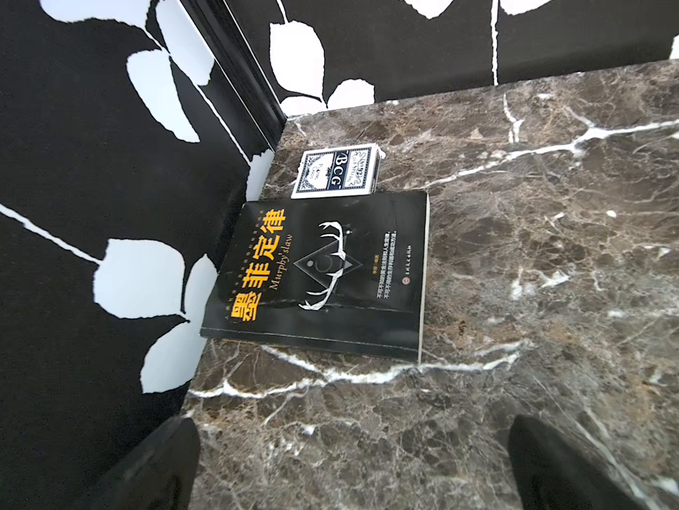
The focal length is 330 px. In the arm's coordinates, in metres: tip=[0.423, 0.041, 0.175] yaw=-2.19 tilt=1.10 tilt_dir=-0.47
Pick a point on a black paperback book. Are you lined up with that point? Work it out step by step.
Black paperback book: pixel (322, 274)
Spot straight below the gripper: (418, 463)
Error right in the image ≈ -0.069 m
Error up in the image ≈ 0.139 m
Image right, in the arm's axes = (cos(yaw), sin(yaw)) = (cos(-2.19), sin(-2.19)) = (-0.580, -0.814)
Image up, in the arm's axes = (-sin(yaw), cos(yaw)) = (0.814, -0.580)
Move = error right * image right + error up * image up = -0.069 * (-0.580, -0.814) + 0.139 * (0.814, -0.580) = (0.153, -0.024) m
Goal = tip + move = (0.423, 0.041) + (0.153, -0.024) = (0.576, 0.017) m
Length of the move = sqrt(0.153^2 + (-0.024)^2) = 0.155 m
Lined up (within 0.02 m)? 0.155 >= 0.02, so no
